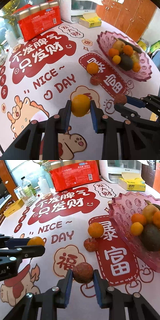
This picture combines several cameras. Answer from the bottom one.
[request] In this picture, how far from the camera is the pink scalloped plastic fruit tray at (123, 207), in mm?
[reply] Roughly 207 millimetres.
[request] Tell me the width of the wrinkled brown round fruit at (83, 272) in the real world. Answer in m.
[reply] Maybe 0.03 metres.
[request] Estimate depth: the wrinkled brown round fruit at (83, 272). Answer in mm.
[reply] Roughly 108 millimetres from the viewpoint.
